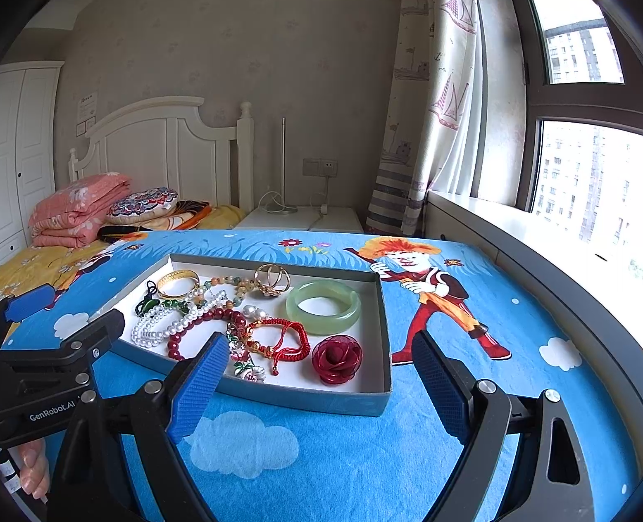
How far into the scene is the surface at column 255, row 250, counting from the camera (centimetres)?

About 41.6 cm.

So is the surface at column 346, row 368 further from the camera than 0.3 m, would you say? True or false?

False.

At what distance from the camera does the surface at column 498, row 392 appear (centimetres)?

About 6.0 cm.

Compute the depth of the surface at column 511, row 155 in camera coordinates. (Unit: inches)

About 27.3 in.

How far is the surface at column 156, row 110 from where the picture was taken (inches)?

About 40.6 in.

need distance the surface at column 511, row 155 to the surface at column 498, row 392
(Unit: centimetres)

About 101.0 cm.

